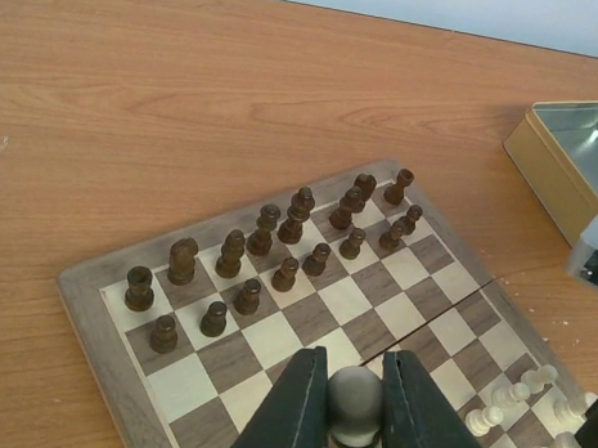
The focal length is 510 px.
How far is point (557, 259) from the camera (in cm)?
49.6
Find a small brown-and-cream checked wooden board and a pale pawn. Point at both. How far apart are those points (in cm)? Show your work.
Small brown-and-cream checked wooden board: pixel (426, 299), depth: about 38.3 cm
Pale pawn: pixel (506, 397), depth: about 34.4 cm
Difference in the image plane: about 7.8 cm
Depth difference = 38.3 - 34.4 = 3.9 cm
Distance = sqrt(difference in the image plane^2 + depth difference^2) = sqrt(7.8^2 + 3.9^2) = 8.7 cm
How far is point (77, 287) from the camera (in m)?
0.304
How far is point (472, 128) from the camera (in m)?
0.581
